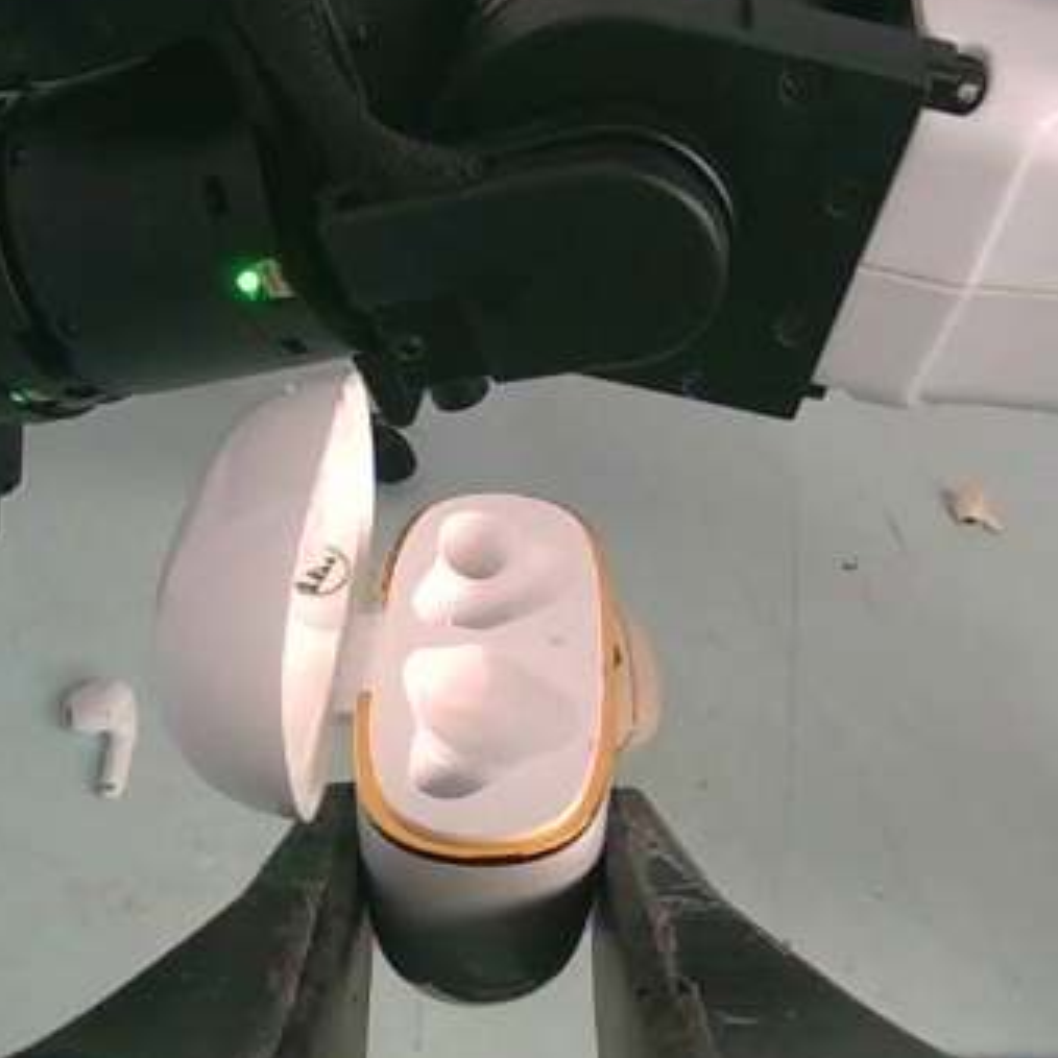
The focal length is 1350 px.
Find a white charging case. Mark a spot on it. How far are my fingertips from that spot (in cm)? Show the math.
Where the fingertips would meet: pixel (494, 815), depth: about 14.9 cm
White charging case: pixel (483, 668), depth: about 12.5 cm
Ahead = object depth - fingertip depth = 12.5 - 14.9 = -2.4 cm
Right of the fingertips: about -0.1 cm
Down from the fingertips: about -1.6 cm
Total distance = sqrt(ahead^2 + right^2 + down^2) = sqrt((-2.4)^2 + (-0.1)^2 + (-1.6)^2) = 2.9 cm
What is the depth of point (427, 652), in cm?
12.5
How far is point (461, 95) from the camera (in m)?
0.187
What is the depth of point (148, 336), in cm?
22.4
